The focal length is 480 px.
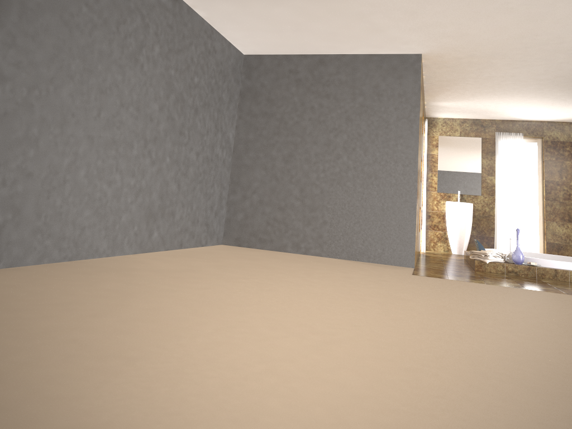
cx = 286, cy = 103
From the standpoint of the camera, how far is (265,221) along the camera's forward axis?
19.5 ft

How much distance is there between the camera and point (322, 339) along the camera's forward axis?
2007 millimetres

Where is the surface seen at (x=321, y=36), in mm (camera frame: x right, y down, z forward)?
(412, -783, 5603)

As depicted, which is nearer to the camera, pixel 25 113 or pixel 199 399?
pixel 199 399

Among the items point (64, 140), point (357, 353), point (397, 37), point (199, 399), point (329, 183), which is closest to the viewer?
point (199, 399)

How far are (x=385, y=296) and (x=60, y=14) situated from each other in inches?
116

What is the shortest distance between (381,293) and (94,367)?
235cm

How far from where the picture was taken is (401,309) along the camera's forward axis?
112 inches

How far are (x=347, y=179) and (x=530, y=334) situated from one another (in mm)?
3342

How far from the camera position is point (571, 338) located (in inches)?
98.2

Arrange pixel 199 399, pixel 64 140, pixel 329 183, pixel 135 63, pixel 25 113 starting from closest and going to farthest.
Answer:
1. pixel 199 399
2. pixel 25 113
3. pixel 64 140
4. pixel 135 63
5. pixel 329 183

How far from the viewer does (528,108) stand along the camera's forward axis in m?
8.00

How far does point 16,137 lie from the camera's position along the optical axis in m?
3.03

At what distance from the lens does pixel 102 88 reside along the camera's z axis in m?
3.80

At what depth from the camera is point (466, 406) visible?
1.42m

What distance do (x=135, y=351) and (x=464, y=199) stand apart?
825 centimetres

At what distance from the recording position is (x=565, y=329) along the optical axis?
271cm

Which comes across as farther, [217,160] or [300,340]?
[217,160]

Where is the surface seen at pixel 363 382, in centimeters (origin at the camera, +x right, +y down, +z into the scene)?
(25, 89, 154)

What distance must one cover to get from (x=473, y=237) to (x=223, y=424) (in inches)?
335

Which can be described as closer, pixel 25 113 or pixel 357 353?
pixel 357 353

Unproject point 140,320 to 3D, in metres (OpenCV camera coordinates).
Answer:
(-0.62, 0.92, 2.05)

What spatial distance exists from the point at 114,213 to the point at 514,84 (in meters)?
5.52
